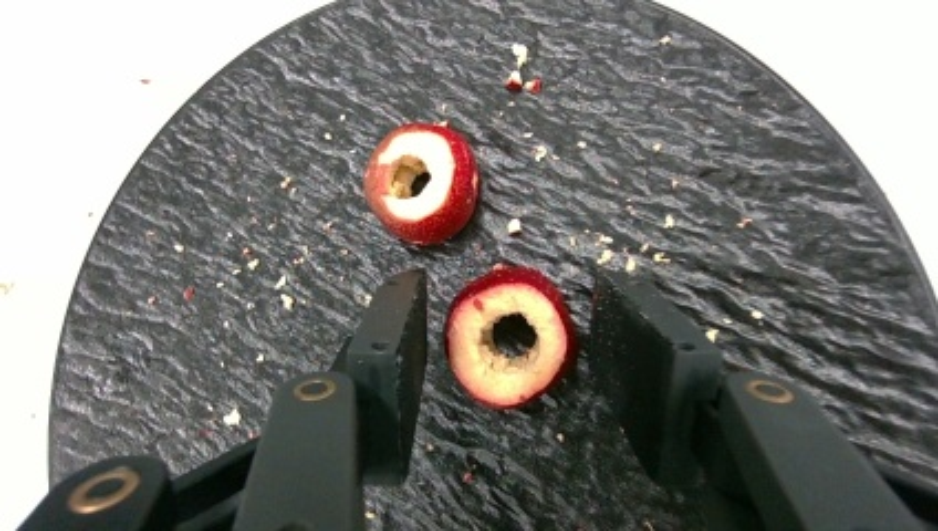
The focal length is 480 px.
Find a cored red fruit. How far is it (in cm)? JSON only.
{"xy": [509, 326], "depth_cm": 11.3}
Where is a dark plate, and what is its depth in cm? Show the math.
Location: (711, 151)
Edges: (85, 264), (919, 264)
Size in pixels = 919 − 85 = 834 px
Physical size ≈ 20.2 cm
Depth = focal length × physical size ÷ size in pixels = 480 × 20.2 ÷ 834 = 11.6 cm
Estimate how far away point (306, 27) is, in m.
0.134
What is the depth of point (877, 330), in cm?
9.3
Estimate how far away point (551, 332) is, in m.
0.100
